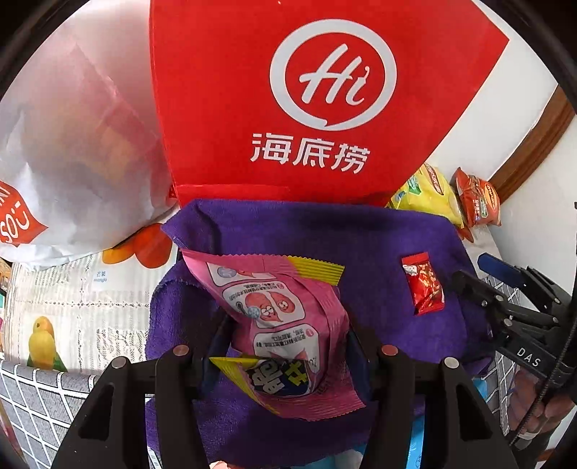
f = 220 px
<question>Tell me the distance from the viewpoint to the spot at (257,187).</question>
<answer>approximately 18.6 cm</answer>
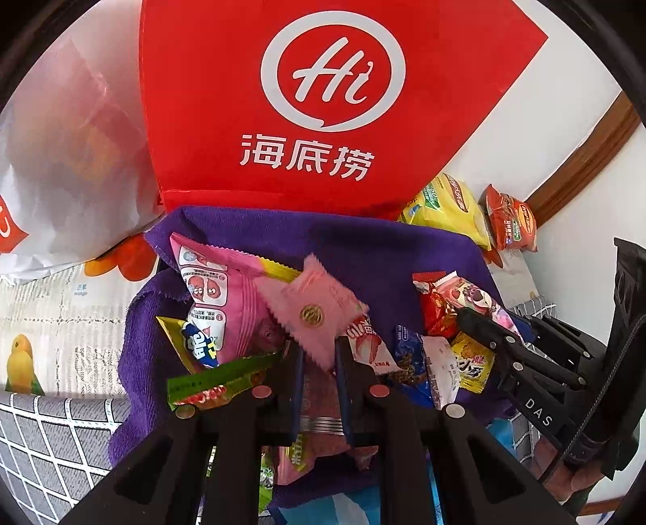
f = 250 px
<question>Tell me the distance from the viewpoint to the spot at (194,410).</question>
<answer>approximately 6.5 cm</answer>
